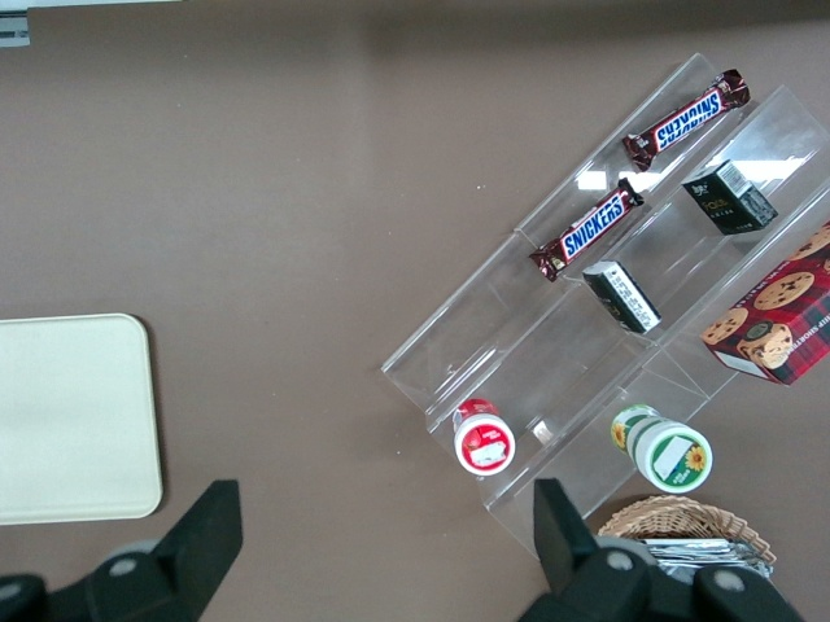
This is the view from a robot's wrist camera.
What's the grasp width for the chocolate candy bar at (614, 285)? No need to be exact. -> Approximately 4 centimetres.
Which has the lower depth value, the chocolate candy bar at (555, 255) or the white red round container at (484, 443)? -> The white red round container.
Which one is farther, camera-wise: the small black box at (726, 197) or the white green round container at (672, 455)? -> The small black box.
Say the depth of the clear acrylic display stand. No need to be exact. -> Approximately 62 centimetres.
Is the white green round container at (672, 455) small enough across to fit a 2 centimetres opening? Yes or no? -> No.
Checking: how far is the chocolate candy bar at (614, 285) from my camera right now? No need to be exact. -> Approximately 46 centimetres.
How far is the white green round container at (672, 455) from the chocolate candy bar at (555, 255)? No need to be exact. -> Approximately 23 centimetres.
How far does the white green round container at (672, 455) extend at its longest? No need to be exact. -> Approximately 8 centimetres.
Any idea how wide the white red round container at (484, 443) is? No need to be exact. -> Approximately 5 centimetres.
